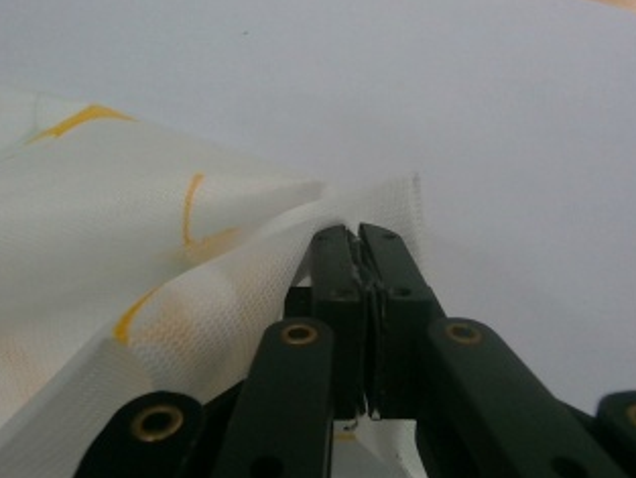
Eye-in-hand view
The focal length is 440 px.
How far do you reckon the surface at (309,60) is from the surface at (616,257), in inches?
Approximately 7.3 in.
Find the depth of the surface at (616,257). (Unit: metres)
Approximately 0.185 m.
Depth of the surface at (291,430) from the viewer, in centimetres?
Approximately 5.6 cm.
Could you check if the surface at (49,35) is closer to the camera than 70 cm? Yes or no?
Yes.
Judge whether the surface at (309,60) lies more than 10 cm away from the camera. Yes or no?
Yes.
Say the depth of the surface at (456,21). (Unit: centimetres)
Approximately 26.4 cm.
